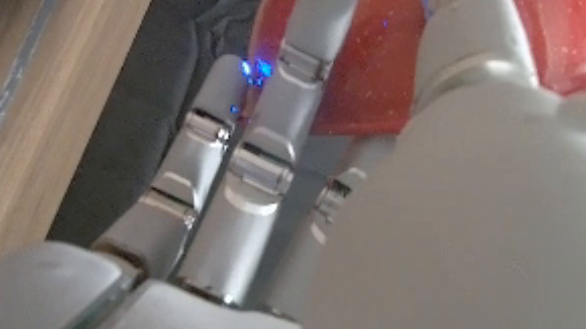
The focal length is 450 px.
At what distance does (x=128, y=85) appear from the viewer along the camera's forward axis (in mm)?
551

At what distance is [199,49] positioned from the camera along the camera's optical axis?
57.3cm

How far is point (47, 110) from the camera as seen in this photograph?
0.366 metres

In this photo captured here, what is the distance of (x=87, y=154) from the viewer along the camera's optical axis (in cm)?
53.5

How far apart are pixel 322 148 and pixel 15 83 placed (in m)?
0.376

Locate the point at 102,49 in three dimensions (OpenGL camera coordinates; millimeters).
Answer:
(-180, 98, -446)

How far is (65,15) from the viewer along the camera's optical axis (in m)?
0.328

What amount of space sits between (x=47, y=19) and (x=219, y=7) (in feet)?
0.989

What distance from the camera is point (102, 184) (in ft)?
1.760

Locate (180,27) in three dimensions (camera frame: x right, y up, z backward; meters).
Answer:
(-0.135, 0.150, -0.570)

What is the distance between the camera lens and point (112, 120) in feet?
1.784

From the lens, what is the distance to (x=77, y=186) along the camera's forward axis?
0.530m

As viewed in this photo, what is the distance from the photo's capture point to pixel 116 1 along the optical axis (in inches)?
16.82

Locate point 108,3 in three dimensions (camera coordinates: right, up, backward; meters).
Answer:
(-0.157, 0.125, -0.408)
